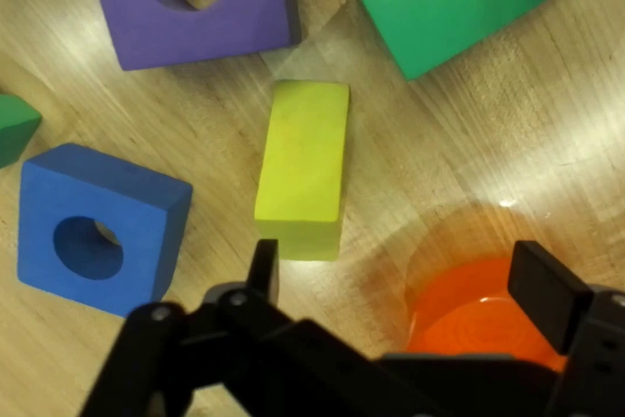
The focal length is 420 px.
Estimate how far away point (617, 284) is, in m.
0.241
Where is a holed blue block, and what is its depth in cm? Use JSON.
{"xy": [83, 187], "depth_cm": 21.2}
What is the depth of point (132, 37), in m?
0.179
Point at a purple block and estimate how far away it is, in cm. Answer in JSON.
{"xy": [166, 33], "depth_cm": 17.6}
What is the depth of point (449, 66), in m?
0.205
